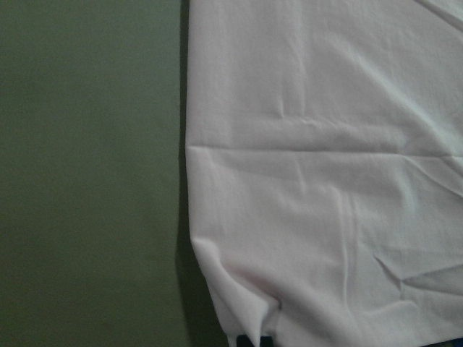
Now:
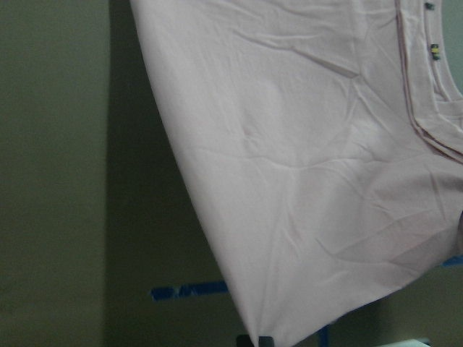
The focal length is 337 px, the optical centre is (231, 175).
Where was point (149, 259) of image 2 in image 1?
out of view
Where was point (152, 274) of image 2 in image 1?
out of view
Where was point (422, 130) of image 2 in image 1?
out of view
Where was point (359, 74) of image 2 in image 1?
out of view
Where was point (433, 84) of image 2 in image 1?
out of view
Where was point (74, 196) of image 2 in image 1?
out of view
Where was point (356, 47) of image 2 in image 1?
out of view
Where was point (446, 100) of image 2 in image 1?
out of view
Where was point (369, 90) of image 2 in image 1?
out of view
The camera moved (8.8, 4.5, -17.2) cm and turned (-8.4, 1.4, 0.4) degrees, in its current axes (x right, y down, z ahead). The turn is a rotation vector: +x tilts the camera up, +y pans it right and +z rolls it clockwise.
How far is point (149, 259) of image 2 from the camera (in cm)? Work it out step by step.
Match in image 1: out of view, so can't triangulate
Estimated depth ≈ 32.6 cm
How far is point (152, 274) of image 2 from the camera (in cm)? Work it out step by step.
Match in image 1: out of view, so can't triangulate
Estimated depth ≈ 32.7 cm
